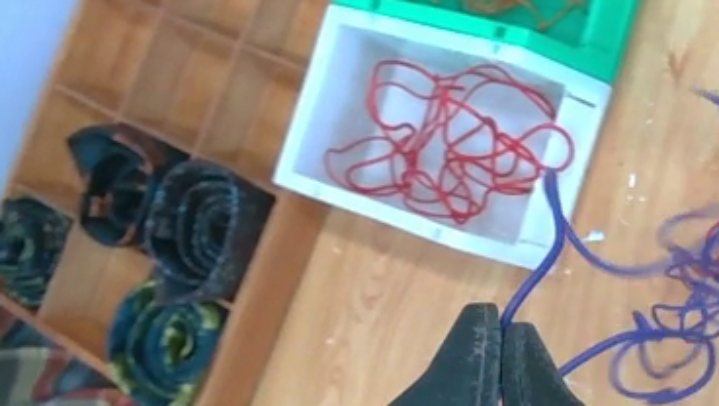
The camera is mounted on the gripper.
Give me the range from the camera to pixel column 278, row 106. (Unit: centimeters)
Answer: About 65.5 centimetres
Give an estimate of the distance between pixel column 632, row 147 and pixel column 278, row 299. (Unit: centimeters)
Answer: About 27.1 centimetres
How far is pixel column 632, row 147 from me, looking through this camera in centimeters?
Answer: About 51.1 centimetres
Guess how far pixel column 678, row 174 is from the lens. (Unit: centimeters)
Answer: About 49.4 centimetres
